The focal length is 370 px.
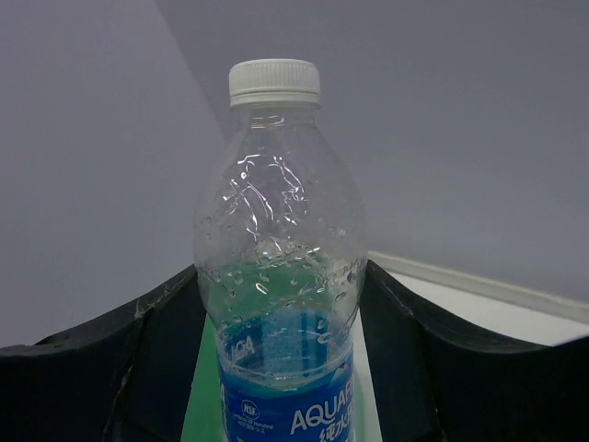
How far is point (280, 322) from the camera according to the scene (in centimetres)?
11.8

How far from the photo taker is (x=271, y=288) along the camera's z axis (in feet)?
0.386

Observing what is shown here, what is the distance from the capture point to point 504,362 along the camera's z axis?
1.79 inches

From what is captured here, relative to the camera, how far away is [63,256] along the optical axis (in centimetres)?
56.0

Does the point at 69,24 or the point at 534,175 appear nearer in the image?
the point at 534,175

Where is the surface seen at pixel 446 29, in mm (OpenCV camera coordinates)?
(167, -216, 400)

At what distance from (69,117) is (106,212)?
0.510ft

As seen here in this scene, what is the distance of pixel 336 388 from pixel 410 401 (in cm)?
4.4

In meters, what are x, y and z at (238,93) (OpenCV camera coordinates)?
(-0.019, -0.042, 0.118)

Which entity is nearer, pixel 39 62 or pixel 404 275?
pixel 39 62

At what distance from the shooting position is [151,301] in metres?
0.102

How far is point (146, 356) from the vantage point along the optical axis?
88mm

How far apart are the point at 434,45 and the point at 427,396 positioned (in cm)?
44.3

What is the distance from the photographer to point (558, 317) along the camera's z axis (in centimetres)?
53.5

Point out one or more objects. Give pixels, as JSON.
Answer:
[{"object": "bottle", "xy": [281, 229]}]

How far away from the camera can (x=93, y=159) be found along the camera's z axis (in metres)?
0.567

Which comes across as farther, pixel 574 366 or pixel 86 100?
pixel 86 100

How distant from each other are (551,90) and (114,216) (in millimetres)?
637
